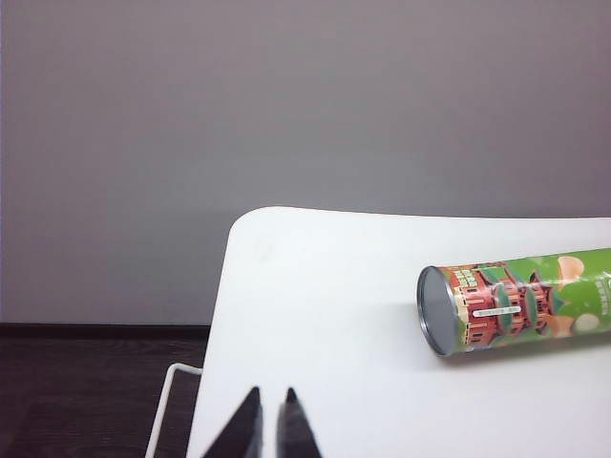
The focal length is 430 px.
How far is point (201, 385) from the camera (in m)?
0.317
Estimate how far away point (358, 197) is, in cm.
89.8
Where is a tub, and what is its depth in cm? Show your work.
Location: (520, 303)
Endpoints: (512, 259), (520, 343)
Apparent size = √((520 − 512)² + (343 − 259)²) = 84 px
Physical size ≈ 6.1 cm
Depth = focal length × physical size / apparent size = 430 × 6.1 / 84 = 31.2 cm
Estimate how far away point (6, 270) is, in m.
1.047
